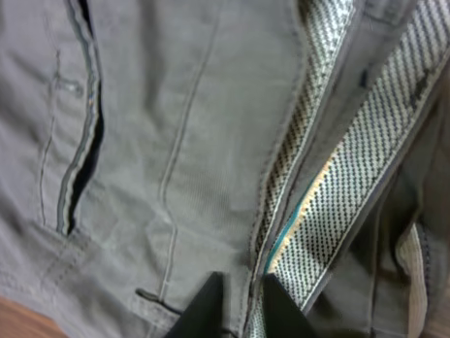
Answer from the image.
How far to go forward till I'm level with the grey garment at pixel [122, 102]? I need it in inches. About 3.7 inches.
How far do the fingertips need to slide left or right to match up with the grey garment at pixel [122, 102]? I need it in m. Estimate: 0.063 metres left.
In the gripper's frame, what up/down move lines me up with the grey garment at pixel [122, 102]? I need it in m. The gripper should go 0.036 metres up.
